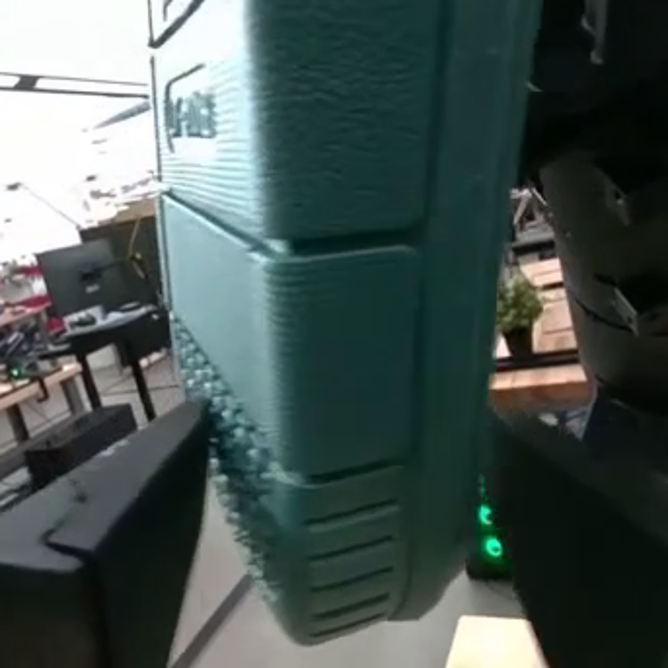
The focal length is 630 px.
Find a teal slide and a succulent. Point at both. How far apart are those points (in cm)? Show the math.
Teal slide: pixel (339, 73), depth ≈ 6.4 cm
Succulent: pixel (520, 306), depth ≈ 166.0 cm
Offset in the image plane ≈ 58.3 cm
Depth offset = 166.0 - 6.4 = 159.6 cm
Distance = sqrt(offset in the image plane^2 + depth offset^2) = sqrt(58.3^2 + 159.6^2) = 169.9 cm
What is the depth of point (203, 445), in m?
0.10
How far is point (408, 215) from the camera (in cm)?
7.0
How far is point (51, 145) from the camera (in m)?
4.69
